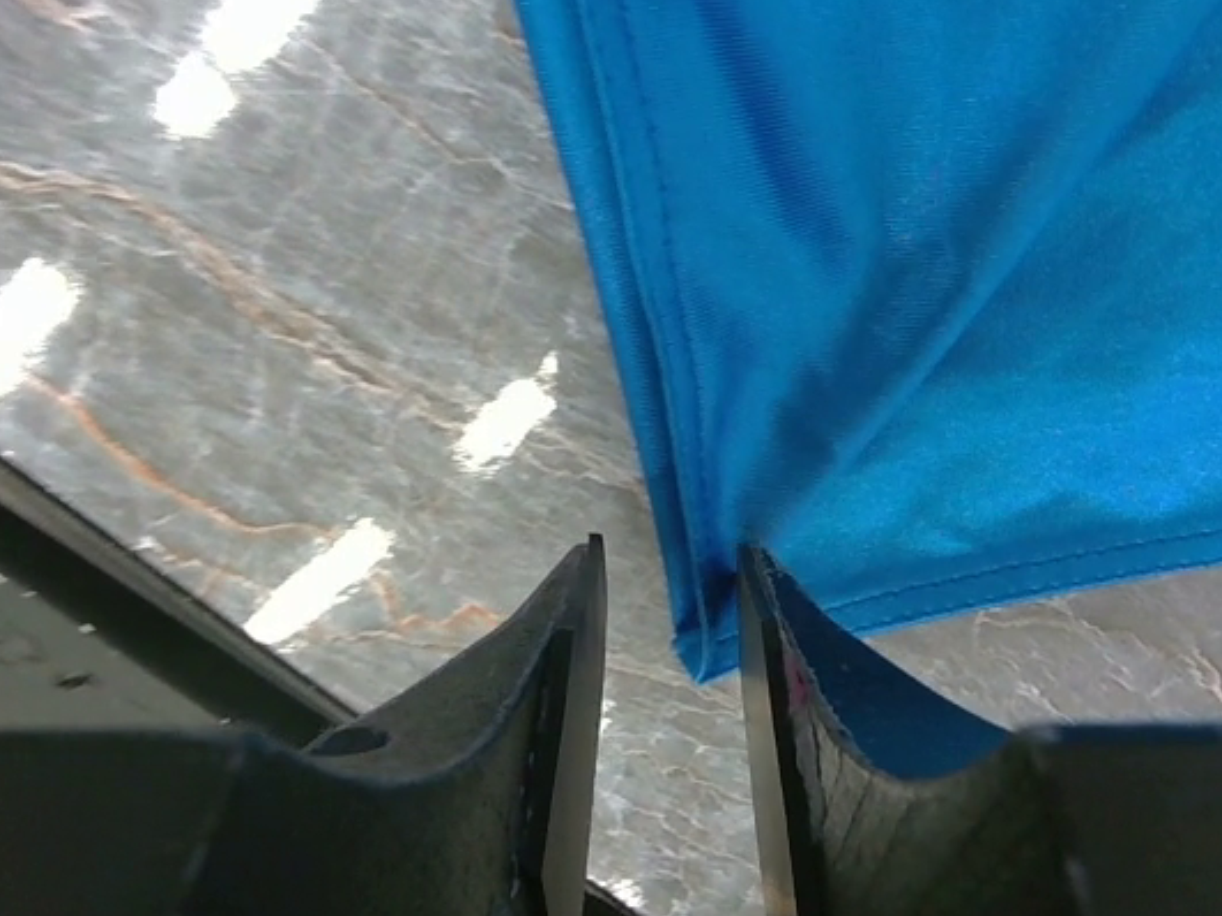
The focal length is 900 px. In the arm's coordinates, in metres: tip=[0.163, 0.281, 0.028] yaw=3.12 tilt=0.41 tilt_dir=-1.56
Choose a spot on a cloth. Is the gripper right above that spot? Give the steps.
Cloth: pixel (999, 205)
Where the gripper would land: (670, 550)
Offset right in the image: about 0.050 m
Offset up in the image: about 0.057 m
Image right, in the arm's axes = (cos(yaw), sin(yaw)) = (cos(3.12), sin(3.12)) = (-1.000, 0.022)
Image up, in the arm's axes = (-sin(yaw), cos(yaw)) = (-0.022, -1.000)
Move = offset right * image right + offset up * image up = 0.050 * (-1.000, 0.022) + 0.057 * (-0.022, -1.000) = (-0.051, -0.056) m
New position = tip + move = (0.163, 0.281) + (-0.051, -0.056) = (0.112, 0.225) m
Length of the move = sqrt((-0.051)^2 + (-0.056)^2) = 0.076 m
Lined up (within 0.02 m)? 0.076 >= 0.02, so no
